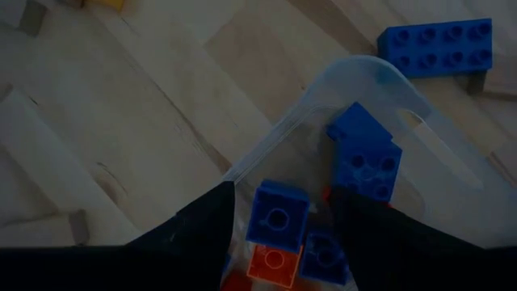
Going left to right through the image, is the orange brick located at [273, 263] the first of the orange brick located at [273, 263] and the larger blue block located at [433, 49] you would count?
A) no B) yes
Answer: B
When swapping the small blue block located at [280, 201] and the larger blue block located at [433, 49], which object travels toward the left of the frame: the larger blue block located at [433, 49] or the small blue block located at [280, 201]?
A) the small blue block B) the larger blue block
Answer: B
